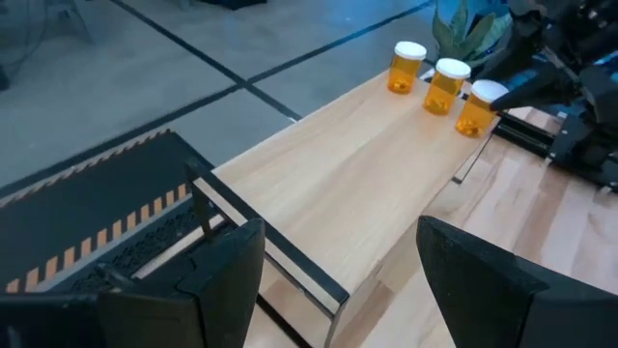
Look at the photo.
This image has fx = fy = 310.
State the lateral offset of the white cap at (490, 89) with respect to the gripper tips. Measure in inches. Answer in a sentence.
The horizontal offset in the image from the tool tip to the white cap at (490, 89) is 8.4in to the right.
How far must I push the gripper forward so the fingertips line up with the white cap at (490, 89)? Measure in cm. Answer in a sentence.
Ignoring sideways offset, the white cap at (490, 89) is ahead of the fingertips along the tool axis by 31.1cm.
